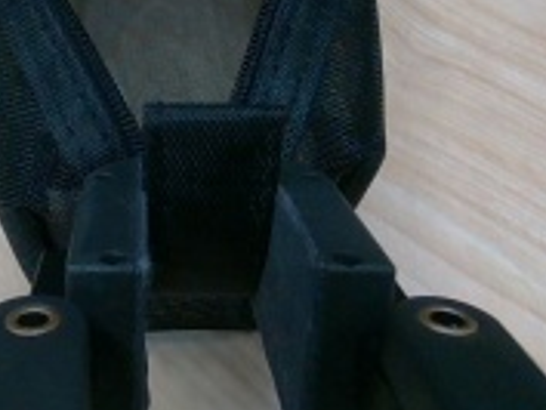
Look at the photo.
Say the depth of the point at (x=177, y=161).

8.8 centimeters.

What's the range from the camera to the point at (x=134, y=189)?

8.8 centimeters.

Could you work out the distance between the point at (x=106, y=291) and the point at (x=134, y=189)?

2.0 centimeters.

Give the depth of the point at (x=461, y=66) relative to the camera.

22.1 centimeters.

